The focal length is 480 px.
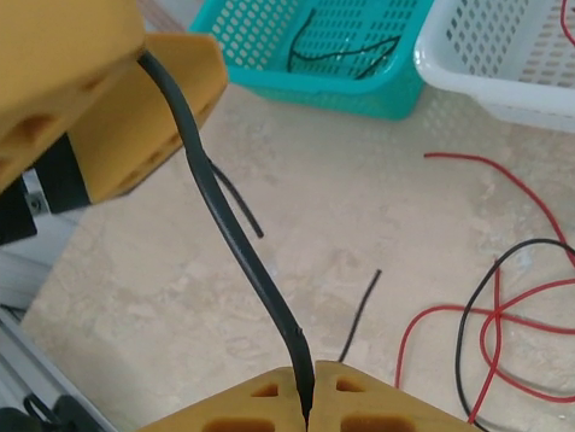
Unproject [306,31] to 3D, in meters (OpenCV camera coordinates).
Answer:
(0.023, -0.219, 0.564)

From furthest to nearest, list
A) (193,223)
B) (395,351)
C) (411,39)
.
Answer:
(193,223) > (395,351) > (411,39)

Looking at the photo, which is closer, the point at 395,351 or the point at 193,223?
the point at 395,351

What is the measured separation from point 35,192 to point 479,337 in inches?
12.06

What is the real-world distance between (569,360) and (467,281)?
0.285 feet

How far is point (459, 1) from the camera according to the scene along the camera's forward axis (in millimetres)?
352

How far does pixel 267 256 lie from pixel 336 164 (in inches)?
4.51

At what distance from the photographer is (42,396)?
562 mm

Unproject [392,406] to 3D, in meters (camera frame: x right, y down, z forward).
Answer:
(0.017, 0.030, 0.074)

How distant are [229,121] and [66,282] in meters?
0.296

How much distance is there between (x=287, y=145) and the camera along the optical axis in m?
0.515

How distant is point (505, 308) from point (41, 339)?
1.785 ft

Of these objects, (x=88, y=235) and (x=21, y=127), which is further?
(x=88, y=235)

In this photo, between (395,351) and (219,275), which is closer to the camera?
(395,351)

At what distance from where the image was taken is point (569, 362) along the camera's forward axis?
1.016ft

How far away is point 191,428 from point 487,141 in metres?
0.391

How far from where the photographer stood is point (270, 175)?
511 millimetres

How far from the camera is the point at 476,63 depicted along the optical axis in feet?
1.240

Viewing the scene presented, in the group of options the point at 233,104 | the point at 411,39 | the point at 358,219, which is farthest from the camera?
the point at 233,104

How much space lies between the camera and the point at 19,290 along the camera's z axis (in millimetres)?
692

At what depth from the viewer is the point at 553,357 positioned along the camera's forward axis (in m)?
0.316

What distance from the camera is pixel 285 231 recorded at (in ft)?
1.553

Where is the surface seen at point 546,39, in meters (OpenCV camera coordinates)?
(0.224, -0.153, 0.399)
